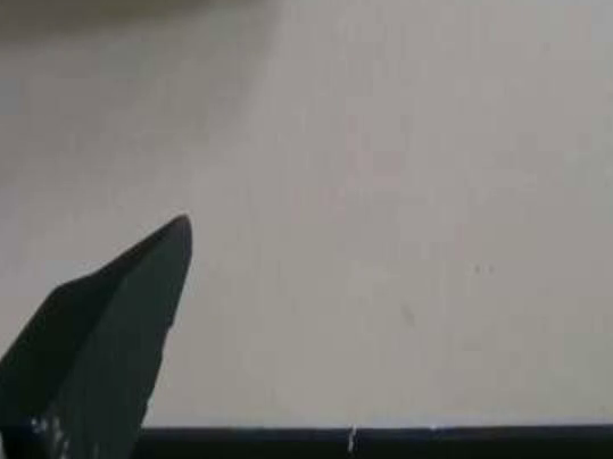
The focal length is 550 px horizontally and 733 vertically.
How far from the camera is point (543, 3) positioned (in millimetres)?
414

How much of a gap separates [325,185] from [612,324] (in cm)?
30.6

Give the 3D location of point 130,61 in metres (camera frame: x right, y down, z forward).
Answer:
(-0.138, -0.101, 0.452)

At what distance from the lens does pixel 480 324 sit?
0.53 m

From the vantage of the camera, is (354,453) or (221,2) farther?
(354,453)

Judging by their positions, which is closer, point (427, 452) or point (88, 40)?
point (88, 40)

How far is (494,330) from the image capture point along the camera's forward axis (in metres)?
0.54

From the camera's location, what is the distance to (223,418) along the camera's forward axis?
1.927 feet

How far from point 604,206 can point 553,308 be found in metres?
0.09

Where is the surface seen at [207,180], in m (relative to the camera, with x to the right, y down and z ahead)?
(-0.083, -0.033, 0.489)

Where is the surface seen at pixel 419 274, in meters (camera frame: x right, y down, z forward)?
(0.107, 0.031, 0.516)

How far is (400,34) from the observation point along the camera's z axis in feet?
1.42

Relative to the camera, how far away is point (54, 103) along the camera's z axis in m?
0.47

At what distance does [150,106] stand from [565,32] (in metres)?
0.34

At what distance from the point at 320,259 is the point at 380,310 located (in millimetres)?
72

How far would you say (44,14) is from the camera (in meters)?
0.44

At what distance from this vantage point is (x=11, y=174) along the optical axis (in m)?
0.49

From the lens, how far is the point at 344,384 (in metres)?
0.57

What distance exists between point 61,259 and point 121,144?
4.15 inches

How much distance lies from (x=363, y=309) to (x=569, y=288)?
199mm
